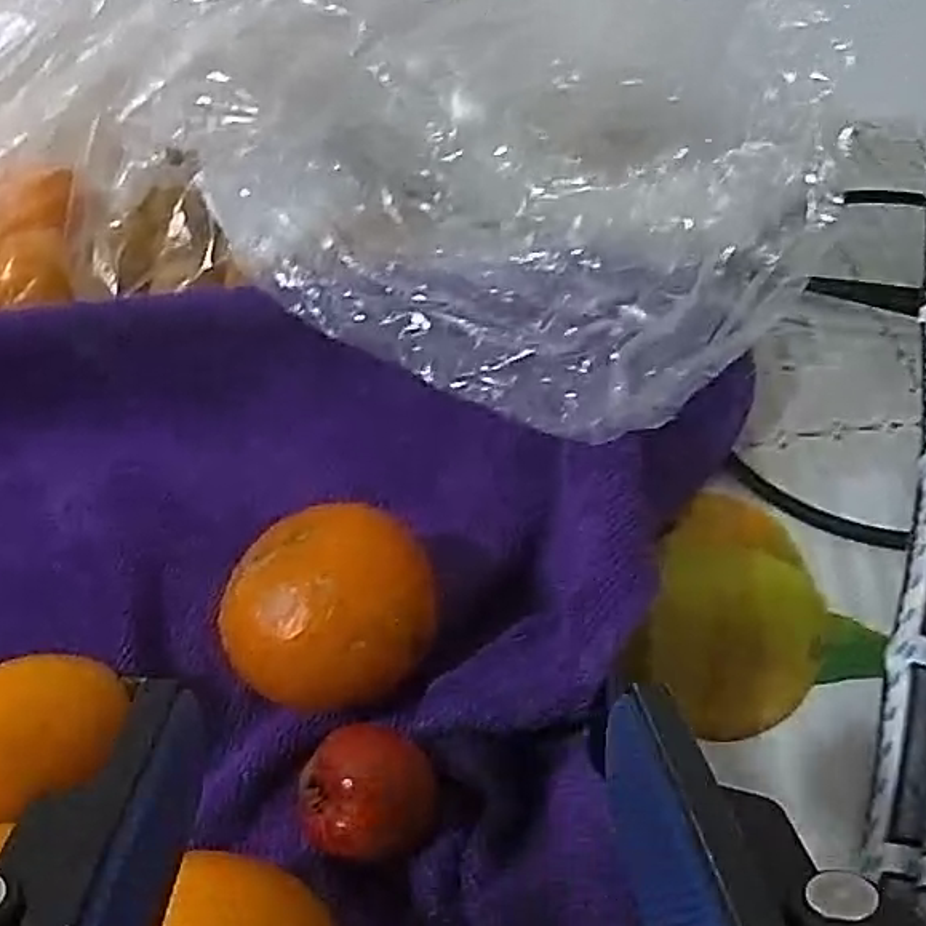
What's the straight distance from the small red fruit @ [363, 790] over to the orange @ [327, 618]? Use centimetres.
Approx. 3 centimetres.

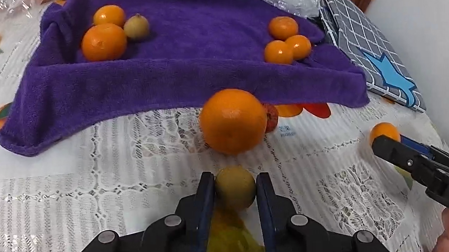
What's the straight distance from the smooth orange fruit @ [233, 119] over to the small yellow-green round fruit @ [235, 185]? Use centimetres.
Approx. 4 centimetres.

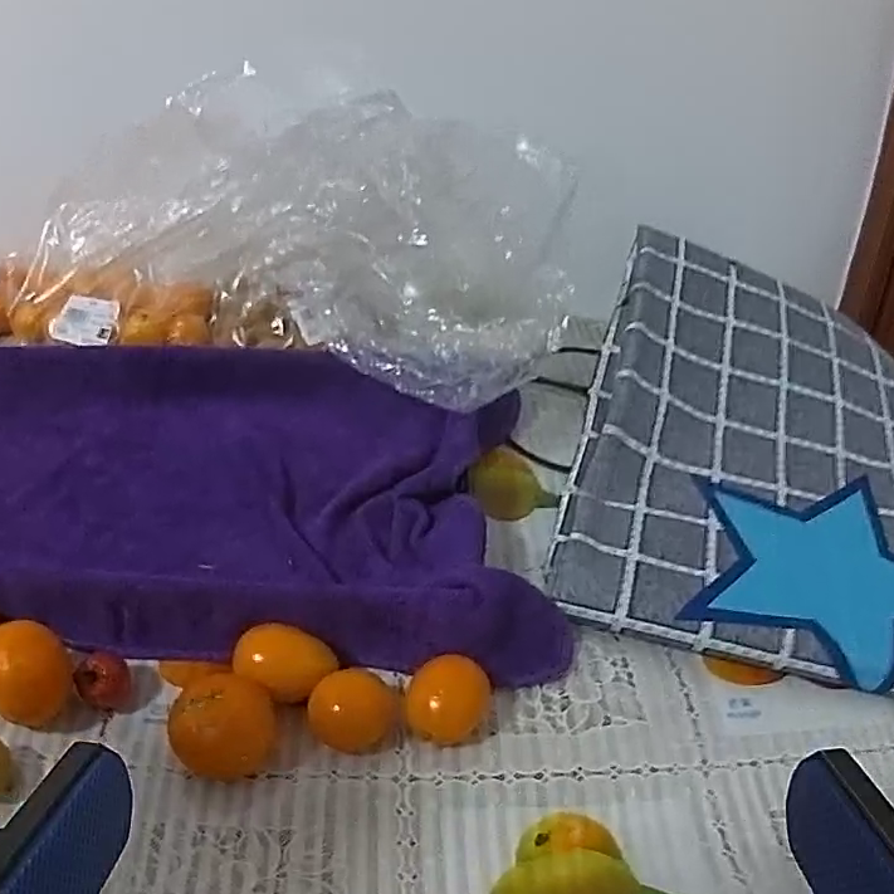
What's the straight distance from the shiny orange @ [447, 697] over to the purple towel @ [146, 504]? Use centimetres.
Approx. 20 centimetres.

